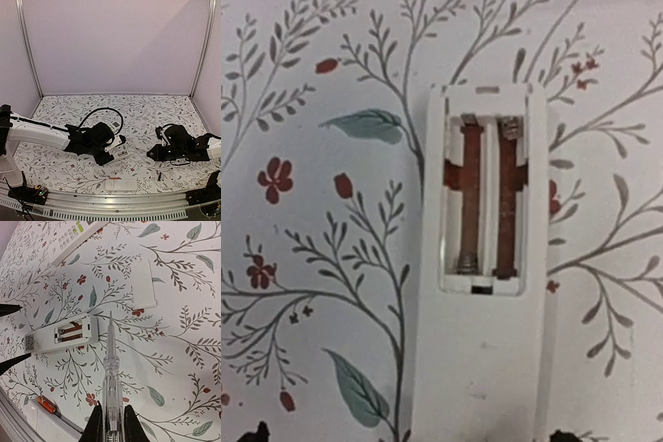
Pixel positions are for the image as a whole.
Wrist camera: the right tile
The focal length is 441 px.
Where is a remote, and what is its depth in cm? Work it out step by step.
Location: (476, 357)
Opposite edges: (418, 314), (542, 320)
Size in the image = sqrt((542 - 418)^2 + (320 - 314)^2) = 124 px
Real size ≈ 3.4 cm
Distance = focal length * real size / size in the image = 441 * 3.4 / 124 = 12.1 cm
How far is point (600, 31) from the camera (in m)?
0.132
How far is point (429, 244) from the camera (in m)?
0.122
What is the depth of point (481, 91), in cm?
12.4
